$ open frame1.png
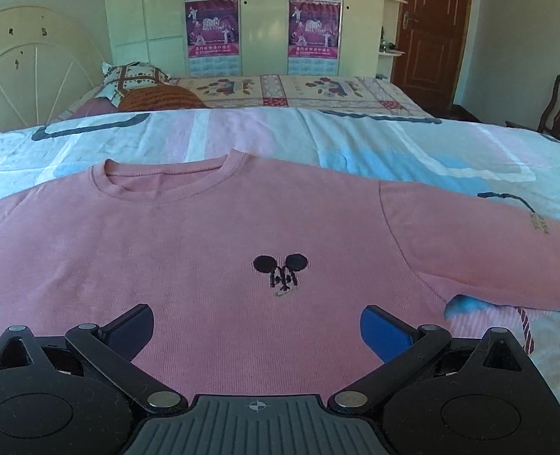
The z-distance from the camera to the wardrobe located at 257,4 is 190 cm.
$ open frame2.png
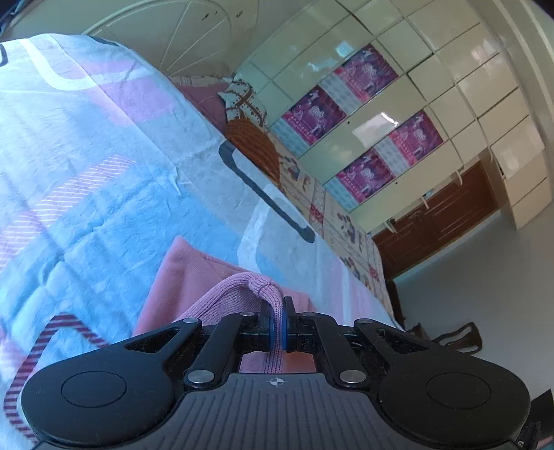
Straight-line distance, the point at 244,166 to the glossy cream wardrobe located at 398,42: 222 cm.
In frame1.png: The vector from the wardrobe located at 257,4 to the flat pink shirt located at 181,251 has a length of 231 cm.
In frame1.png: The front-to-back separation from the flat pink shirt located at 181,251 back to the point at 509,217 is 6 cm.
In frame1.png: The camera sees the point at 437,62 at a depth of 272 cm.
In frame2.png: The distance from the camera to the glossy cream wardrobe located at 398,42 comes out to 155 cm.
